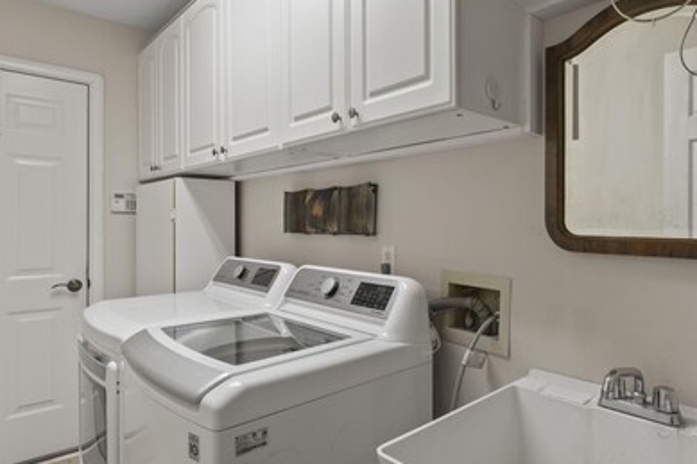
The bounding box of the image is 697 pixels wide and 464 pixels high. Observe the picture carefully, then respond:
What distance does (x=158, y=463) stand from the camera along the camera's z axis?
1256mm

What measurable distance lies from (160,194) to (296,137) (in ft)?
4.45

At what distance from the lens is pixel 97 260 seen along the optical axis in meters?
2.95

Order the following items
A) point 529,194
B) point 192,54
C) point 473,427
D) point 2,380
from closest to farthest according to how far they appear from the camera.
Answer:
point 473,427 → point 529,194 → point 192,54 → point 2,380

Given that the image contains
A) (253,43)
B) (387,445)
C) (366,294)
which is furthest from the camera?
(253,43)

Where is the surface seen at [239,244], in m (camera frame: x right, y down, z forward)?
(-0.59, 0.06, 2.74)

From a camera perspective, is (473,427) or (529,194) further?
(529,194)

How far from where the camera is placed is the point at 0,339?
2.71 metres

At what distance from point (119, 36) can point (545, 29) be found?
2666 millimetres

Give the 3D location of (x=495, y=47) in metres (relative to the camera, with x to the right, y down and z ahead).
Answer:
(0.38, -0.48, 1.15)

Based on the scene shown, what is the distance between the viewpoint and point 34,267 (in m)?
2.78

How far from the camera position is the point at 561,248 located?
3.92 feet

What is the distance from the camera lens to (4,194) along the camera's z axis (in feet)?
8.85

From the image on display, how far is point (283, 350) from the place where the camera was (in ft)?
4.49

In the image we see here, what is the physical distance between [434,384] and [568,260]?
659 mm

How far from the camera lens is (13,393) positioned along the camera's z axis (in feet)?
8.99

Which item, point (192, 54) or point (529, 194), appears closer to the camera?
point (529, 194)

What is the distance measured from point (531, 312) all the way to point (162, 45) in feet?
7.71

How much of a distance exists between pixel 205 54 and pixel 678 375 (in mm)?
2136

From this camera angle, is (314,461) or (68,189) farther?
(68,189)

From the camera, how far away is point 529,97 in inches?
48.0

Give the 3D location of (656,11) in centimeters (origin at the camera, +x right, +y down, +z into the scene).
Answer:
(73, -52, 99)

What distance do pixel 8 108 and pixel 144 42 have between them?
83 cm
